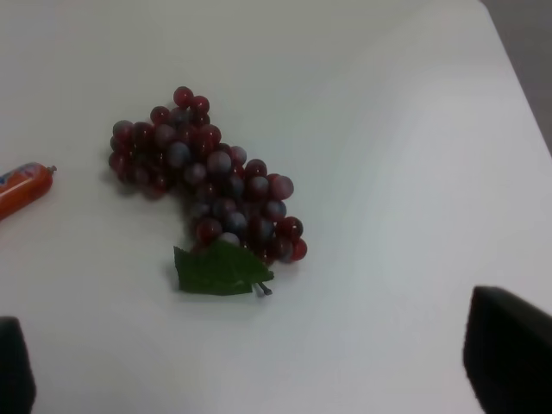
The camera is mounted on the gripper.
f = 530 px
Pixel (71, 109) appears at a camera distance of 50 cm.
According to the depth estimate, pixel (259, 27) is 60 cm from the camera.
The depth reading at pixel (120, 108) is 51 cm.
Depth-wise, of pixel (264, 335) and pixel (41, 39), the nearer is pixel (264, 335).
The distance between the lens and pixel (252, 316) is 40 cm.
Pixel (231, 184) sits 41 cm from the camera.
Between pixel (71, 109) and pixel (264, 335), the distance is 29 cm.
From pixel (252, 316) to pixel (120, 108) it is 25 cm.
